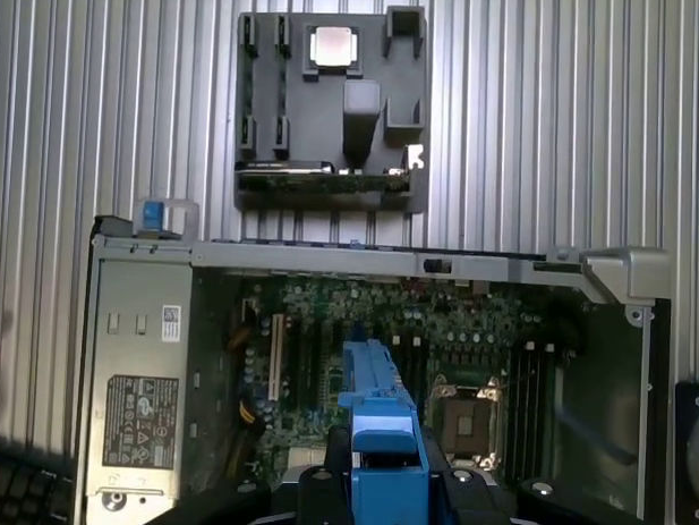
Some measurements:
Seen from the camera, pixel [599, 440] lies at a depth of 38.4 cm.
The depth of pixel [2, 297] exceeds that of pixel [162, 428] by 17.3 cm.
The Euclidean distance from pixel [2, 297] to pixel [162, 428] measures 31.5 cm.
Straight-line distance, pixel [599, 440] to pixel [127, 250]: 41.5 cm.
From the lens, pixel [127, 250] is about 31.2 cm away.
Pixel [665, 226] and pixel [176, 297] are 50.3 cm apart.
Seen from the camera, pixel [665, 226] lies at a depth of 48.6 cm.
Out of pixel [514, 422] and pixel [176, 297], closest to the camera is pixel [176, 297].
